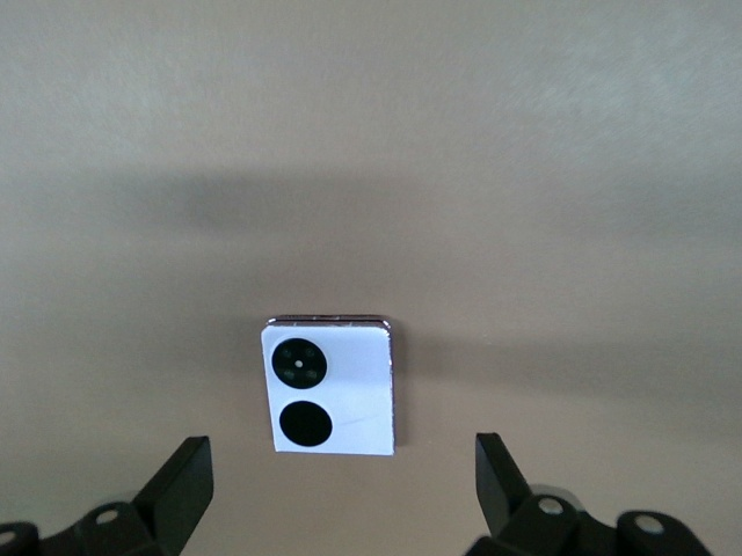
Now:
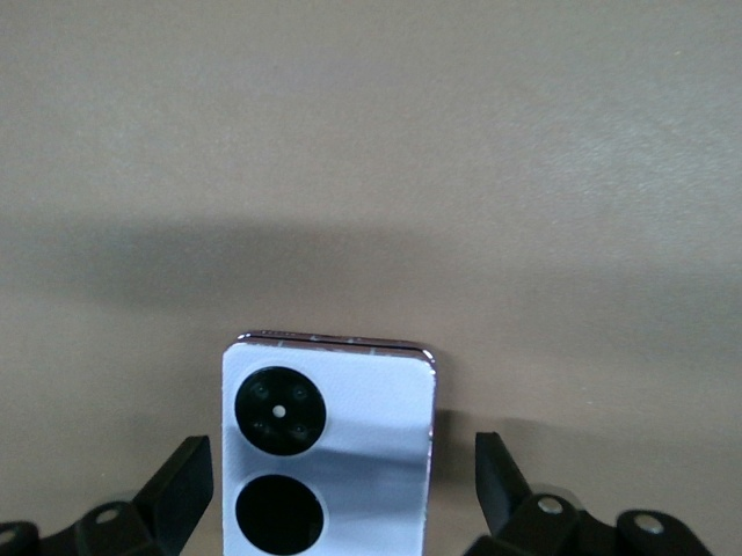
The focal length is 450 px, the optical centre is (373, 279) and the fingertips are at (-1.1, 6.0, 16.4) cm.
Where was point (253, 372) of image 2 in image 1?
[280, 342]
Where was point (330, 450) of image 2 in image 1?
[330, 384]
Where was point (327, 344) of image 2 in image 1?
[323, 322]
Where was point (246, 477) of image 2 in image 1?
[284, 403]
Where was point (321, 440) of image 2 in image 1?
[325, 380]
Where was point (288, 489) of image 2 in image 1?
[308, 408]
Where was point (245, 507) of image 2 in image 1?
[284, 422]
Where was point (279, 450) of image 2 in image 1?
[301, 385]
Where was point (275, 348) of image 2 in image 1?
[292, 327]
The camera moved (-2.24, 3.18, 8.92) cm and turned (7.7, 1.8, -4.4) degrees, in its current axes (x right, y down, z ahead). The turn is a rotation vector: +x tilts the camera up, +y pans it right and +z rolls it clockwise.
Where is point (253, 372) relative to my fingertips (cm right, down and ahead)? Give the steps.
Same point in image 1: (280, 342)
Lens distortion: small
With the camera's turn undone = (280, 342) rotated by (-7.7, -1.8, 4.4) degrees = (255, 398)
Parallax in y = 398 - 372 = 26 px
Pixels from centre = 398 - 279 = 119 px
Depth = (focal length * move down - pixels from centre * move ahead) / parallax = (450 * 3.18 - 119 * 8.92) / 26 = (1431 - 1061.48) / 26 = 369.52 / 26 = 14.2 cm
Right of the camera = (x - centre x) * depth / focal length = (253 - 373) * 14.2 / 450 = -3.8 cm
Down from the camera = (y - centre y) * depth / focal length = (372 - 279) * 14.2 / 450 = 2.9 cm
Offset = (right, down, depth) - fingertips = (-3.8, 2.9, 14.2) - (-1.1, 6.0, 16.4) = (-2.7, -3.1, -2.2) cm
Between the fingers? no
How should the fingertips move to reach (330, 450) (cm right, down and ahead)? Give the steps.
Same point in image 1: (330, 384)
Lens distortion: small
With the camera's turn undone = (330, 384) rotated by (-7.7, -1.8, 4.4) degrees = (303, 446)
Parallax in x = 303 - 330 = -27 px
Pixels from centre = 303 - 373 = -70 px
Depth = (focal length * move right - pixels from centre * move ahead) / parallax = (450 * (-2.24) - (-70) * 8.92) / (-27) = (-1008 - (-624.4)) / (-27) = -383.6 / (-27) = 14.2 cm
Right of the camera = (x - centre x) * depth / focal length = (330 - 373) * 14.2 / 450 = -1.4 cm
Down from the camera = (y - centre y) * depth / focal length = (450 - 279) * 14.2 / 450 = 5.4 cm
Offset = (right, down, depth) - fingertips = (-1.4, 5.4, 14.2) - (-1.1, 6.0, 16.4) = (-0.3, -0.6, -2.2) cm
Between the fingers? yes
